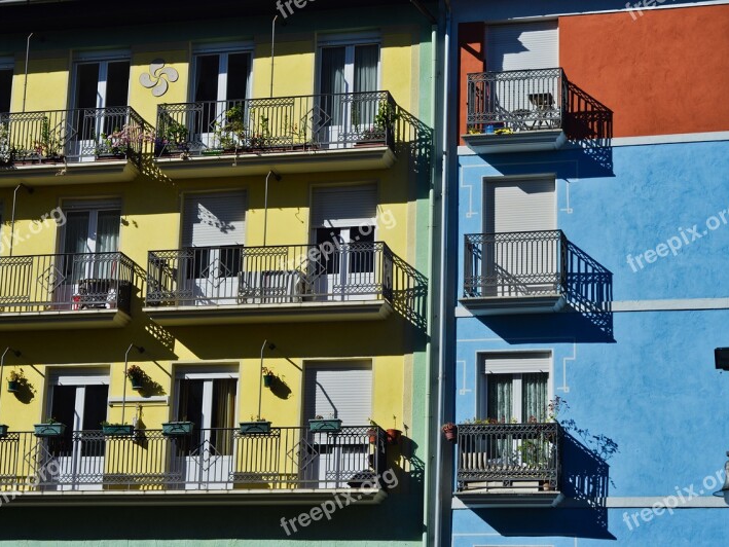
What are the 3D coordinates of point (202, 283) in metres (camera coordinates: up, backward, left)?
(-0.21, -34.55, 3.45)

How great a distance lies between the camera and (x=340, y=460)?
106 ft

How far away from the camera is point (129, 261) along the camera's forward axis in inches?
1365

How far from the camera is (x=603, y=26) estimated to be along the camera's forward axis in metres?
33.7

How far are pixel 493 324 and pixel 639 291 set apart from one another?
2.95m

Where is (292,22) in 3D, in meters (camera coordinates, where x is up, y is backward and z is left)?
(5.49, -35.56, 1.57)

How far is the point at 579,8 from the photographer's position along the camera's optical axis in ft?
112

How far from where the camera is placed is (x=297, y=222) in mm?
34215

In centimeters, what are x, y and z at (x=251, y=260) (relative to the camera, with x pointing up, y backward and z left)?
(27, -3402, 236)

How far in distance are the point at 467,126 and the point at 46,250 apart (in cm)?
956

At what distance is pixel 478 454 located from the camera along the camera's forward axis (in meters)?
31.5

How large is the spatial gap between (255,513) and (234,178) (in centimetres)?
723

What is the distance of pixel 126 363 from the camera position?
34.1 meters

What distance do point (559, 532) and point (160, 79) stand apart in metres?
13.4

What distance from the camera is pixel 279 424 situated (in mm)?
33120

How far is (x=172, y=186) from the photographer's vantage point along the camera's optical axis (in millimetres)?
35113

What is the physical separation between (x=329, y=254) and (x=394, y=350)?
8.43 ft

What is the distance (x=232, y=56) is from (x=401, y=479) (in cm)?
1039
